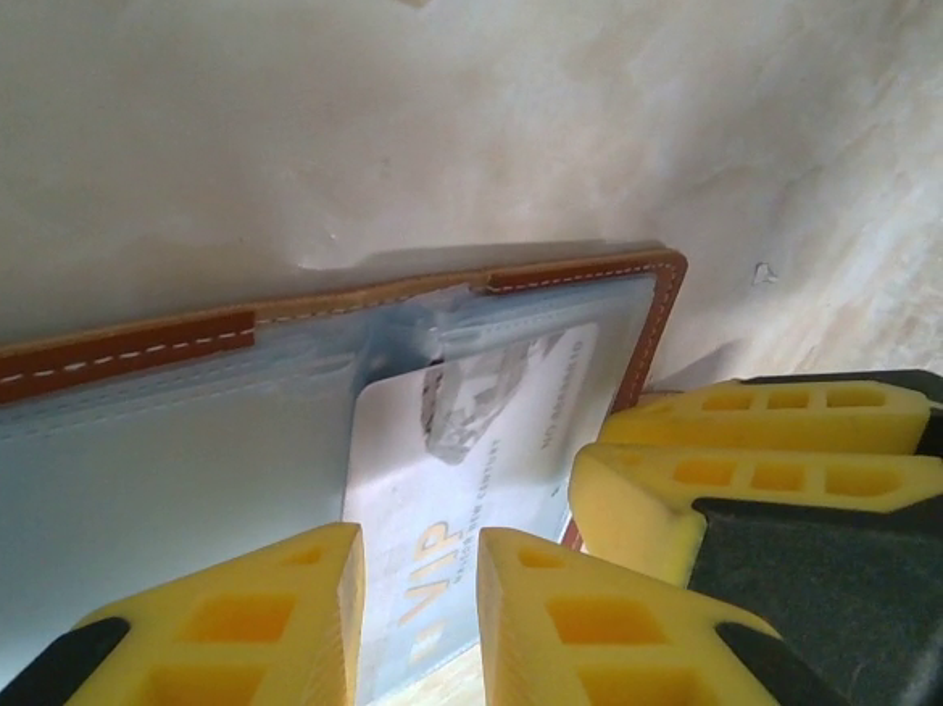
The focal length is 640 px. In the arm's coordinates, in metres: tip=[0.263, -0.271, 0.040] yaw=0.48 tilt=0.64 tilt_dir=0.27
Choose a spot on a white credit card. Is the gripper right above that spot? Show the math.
White credit card: pixel (461, 448)
Spot straight below the gripper: (354, 476)
Error right in the picture ≈ 0.022 m
Error up in the picture ≈ -0.005 m (as if seen from straight overhead; perspective puts the point's pixel above the landing spot)
Picture right, in the arm's axes = (cos(yaw), sin(yaw)) = (cos(0.48), sin(0.48)) = (0.887, 0.462)
Picture up, in the arm's axes = (-sin(yaw), cos(yaw)) = (-0.462, 0.887)
Move = error right · picture right + error up · picture up = 0.022 · (0.887, 0.462) + (-0.005) · (-0.462, 0.887) = (0.022, 0.006) m
Goal = tip + move = (0.263, -0.271) + (0.022, 0.006) = (0.285, -0.265) m
Length of the move = √(0.022² + 0.006²) = 0.023 m
Lined up (within 0.02 m)? 0.023 ≥ 0.02, so no
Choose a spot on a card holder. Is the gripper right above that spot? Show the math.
Card holder: pixel (139, 455)
Spot straight below the gripper: (354, 476)
Error right in the picture ≈ -0.030 m
Error up in the picture ≈ 0.018 m
Picture right, in the arm's axes = (cos(yaw), sin(yaw)) = (cos(0.48), sin(0.48)) = (0.887, 0.462)
Picture up, in the arm's axes = (-sin(yaw), cos(yaw)) = (-0.462, 0.887)
Move = error right · picture right + error up · picture up = -0.030 · (0.887, 0.462) + 0.018 · (-0.462, 0.887) = (-0.035, 0.002) m
Goal = tip + move = (0.263, -0.271) + (-0.035, 0.002) = (0.228, -0.269) m
Length of the move = √((-0.035)² + 0.002²) = 0.035 m
Lined up (within 0.02 m)? 0.035 ≥ 0.02, so no
